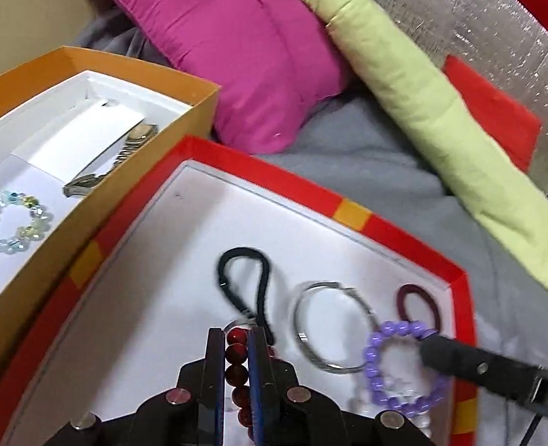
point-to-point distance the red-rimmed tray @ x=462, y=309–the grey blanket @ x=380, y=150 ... 9.8 inches.
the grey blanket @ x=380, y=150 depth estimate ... 15.7 inches.
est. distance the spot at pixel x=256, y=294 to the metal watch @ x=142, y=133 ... 6.7 inches.
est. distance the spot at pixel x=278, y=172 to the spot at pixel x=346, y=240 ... 3.0 inches.
